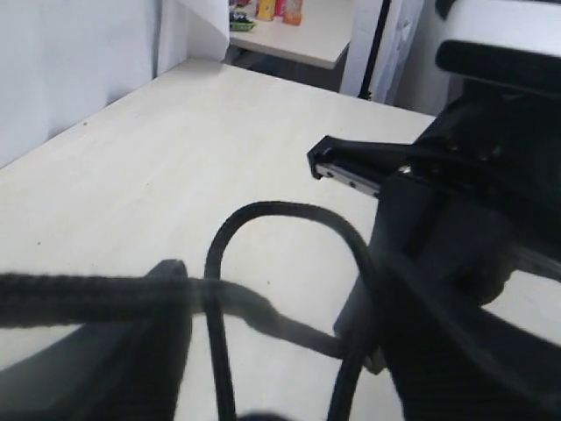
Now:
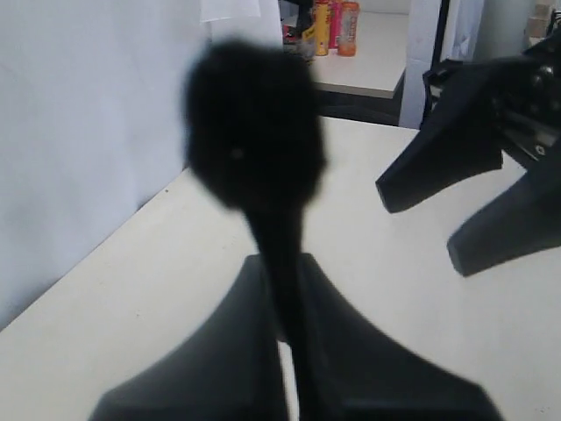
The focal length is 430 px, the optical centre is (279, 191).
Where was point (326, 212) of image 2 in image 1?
[259, 162]
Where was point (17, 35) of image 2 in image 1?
out of view
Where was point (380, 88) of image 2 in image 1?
[322, 57]
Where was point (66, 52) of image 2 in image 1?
out of view
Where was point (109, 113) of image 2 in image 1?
[19, 17]
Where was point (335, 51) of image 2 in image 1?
[280, 19]
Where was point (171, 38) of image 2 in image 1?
out of view
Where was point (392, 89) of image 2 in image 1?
[333, 60]
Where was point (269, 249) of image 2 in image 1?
moved
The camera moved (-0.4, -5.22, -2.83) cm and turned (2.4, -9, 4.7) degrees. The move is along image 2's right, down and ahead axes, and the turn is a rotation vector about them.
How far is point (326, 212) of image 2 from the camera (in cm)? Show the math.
Same point in image 1: (259, 162)
Lens distortion: small
With the camera's turn undone = (259, 162) rotated by (-2.4, 9, -4.7) degrees = (325, 179)
Shift in y = 179 - 212 = -33 px
Pixels from centre = 179 - 191 = -12 px
Depth = (focal length * move down - pixels from centre * move ahead) / shift = (430 * (-5.22) - (-12) * (-2.83)) / (-33) = (-2244.6 - 33.96) / (-33) = -2278.56 / (-33) = 69.0 cm
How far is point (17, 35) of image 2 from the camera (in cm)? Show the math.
Same point in image 1: out of view, so can't triangulate
Depth ≈ 41.8 cm
